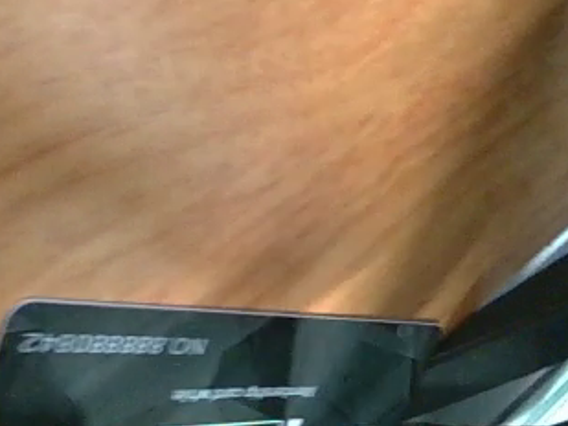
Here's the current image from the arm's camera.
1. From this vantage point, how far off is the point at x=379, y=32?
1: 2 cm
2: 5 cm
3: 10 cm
3
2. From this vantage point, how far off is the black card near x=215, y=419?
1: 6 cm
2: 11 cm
2
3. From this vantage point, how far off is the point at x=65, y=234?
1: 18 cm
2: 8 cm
2
